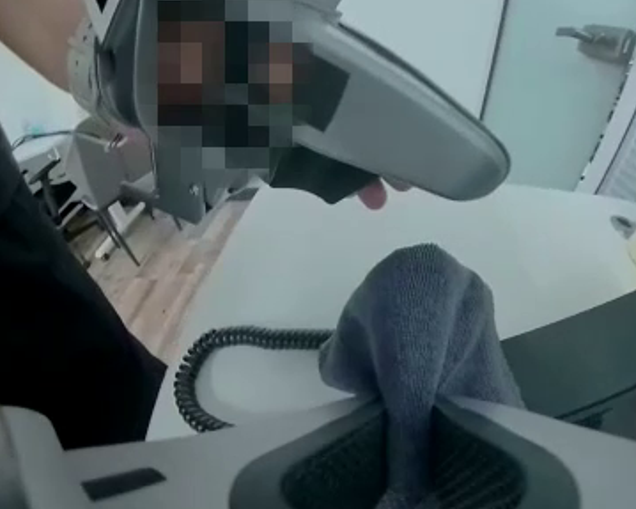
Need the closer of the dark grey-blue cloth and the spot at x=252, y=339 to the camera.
the dark grey-blue cloth
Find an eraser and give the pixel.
eraser not found
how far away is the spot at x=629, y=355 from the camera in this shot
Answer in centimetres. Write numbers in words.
six centimetres
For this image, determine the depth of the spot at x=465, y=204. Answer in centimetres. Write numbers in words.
twenty-eight centimetres
